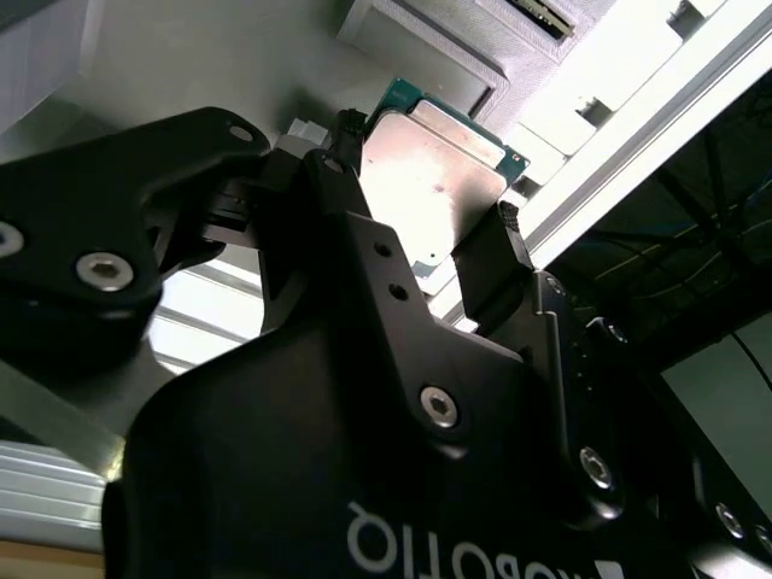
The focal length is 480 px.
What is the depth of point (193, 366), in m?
0.290
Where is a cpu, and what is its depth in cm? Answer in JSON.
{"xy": [437, 169], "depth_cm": 14.6}
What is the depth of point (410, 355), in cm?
7.5
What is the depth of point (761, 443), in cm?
102.4
